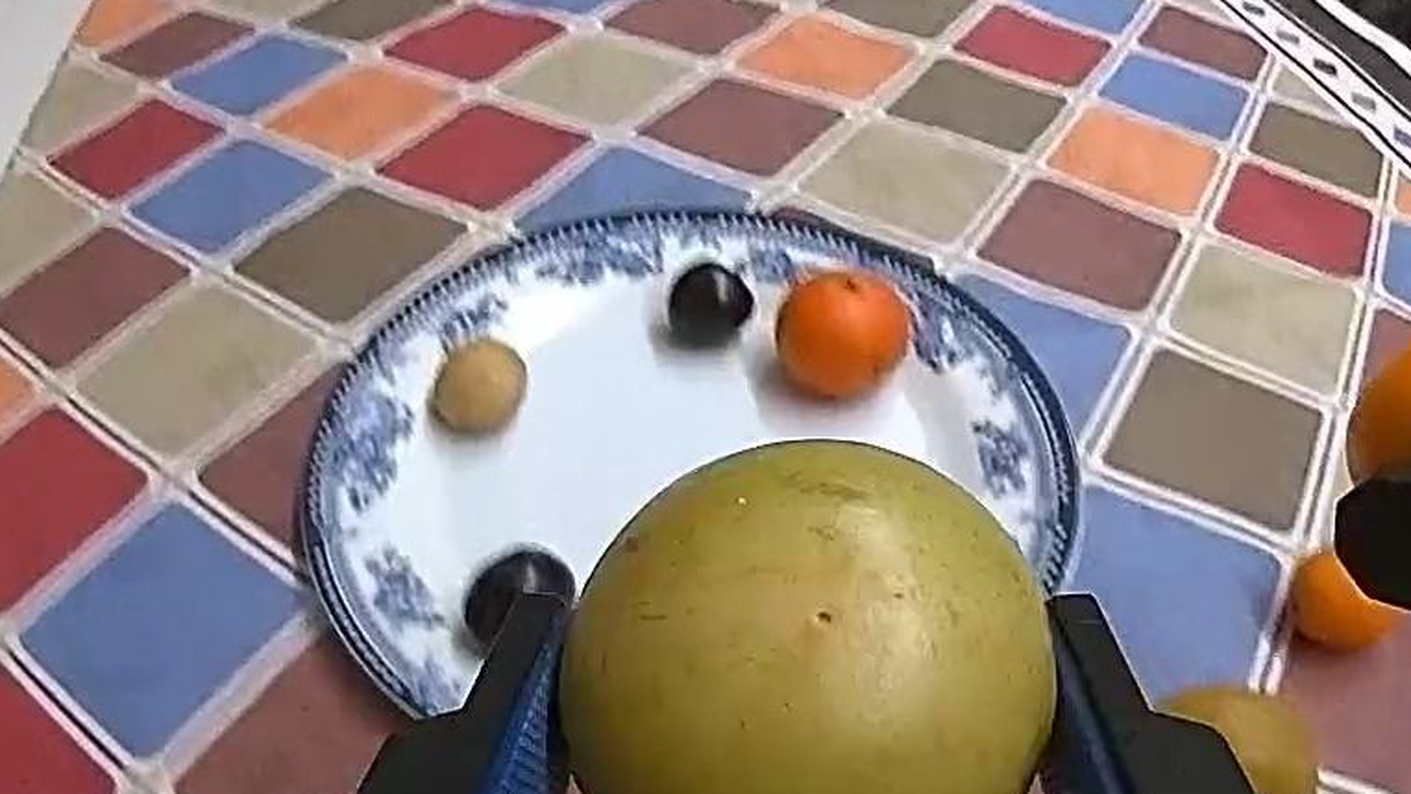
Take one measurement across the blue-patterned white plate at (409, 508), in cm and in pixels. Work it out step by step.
Actual span ≈ 22.2 cm
Opposite edges: (302, 507), (1031, 360)
Span in pixels = √((1031 - 302)² + (507 - 360)²) = 744 px
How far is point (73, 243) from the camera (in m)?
0.389
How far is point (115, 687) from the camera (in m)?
0.252
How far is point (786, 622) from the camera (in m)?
0.090
